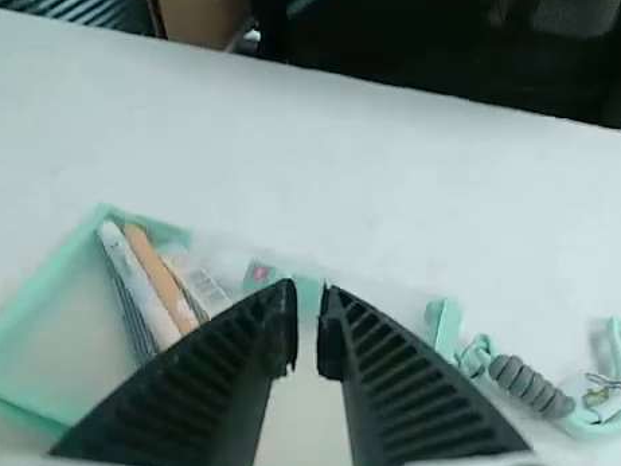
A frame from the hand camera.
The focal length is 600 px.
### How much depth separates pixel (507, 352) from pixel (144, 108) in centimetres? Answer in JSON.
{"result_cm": 15.7}

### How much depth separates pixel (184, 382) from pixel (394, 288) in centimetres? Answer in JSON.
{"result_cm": 24.7}

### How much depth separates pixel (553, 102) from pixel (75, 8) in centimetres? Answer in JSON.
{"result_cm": 41.0}

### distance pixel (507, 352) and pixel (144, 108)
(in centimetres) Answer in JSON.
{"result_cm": 32.4}

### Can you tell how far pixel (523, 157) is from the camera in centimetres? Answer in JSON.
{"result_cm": 44.3}

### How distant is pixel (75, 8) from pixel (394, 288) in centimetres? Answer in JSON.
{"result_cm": 89.0}

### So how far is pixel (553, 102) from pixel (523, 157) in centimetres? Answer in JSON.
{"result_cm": 19.5}

